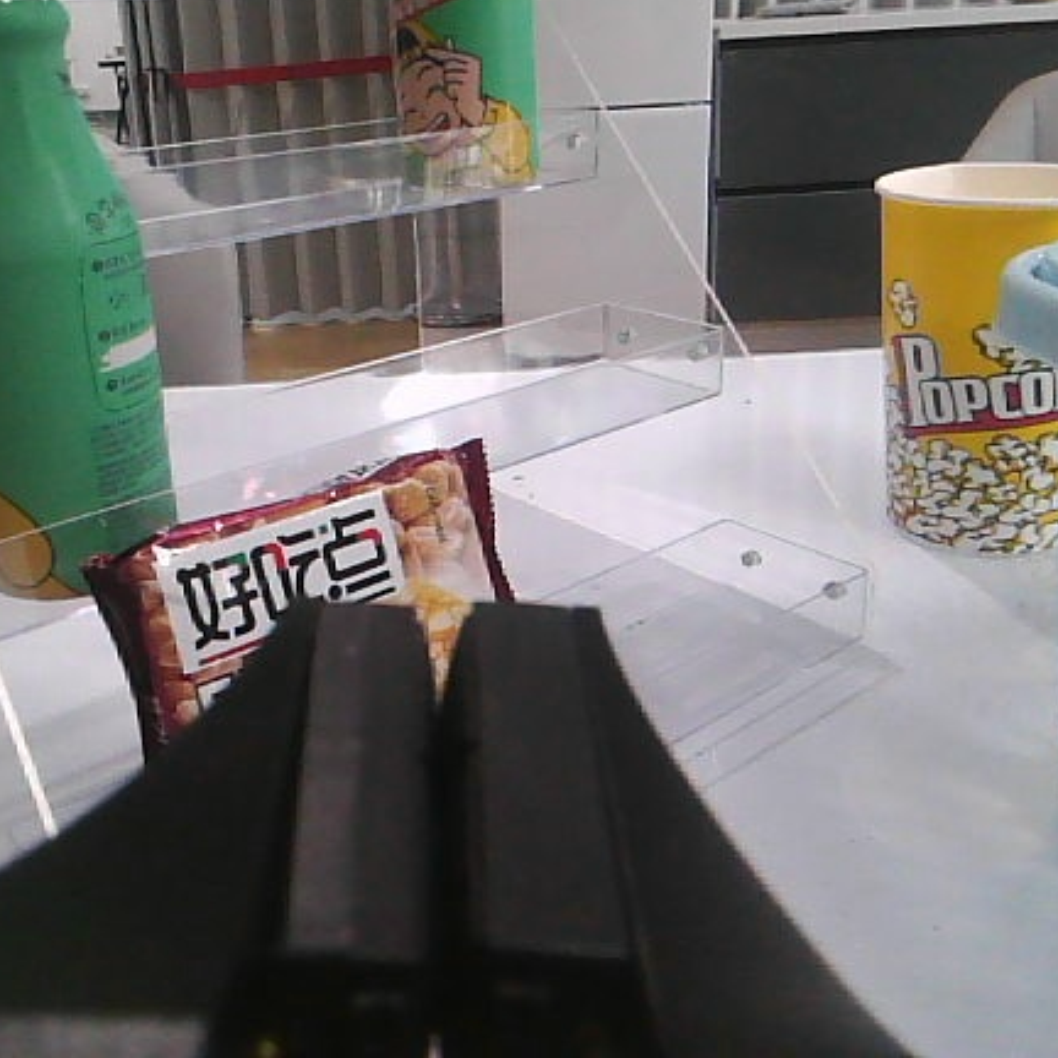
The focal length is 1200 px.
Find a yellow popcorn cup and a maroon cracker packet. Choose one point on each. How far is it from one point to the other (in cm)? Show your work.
Yellow popcorn cup: pixel (973, 422), depth ≈ 57.1 cm
Maroon cracker packet: pixel (402, 530), depth ≈ 39.2 cm
Offset across the image ≈ 26.6 cm
Depth offset = 57.1 − 39.2 = 17.9 cm
Total distance = √(offset across the image² + depth offset²) = √(26.6² + 17.9²) = 32.1 cm
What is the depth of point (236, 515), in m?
0.370
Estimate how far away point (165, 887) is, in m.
0.068
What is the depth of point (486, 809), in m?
0.079
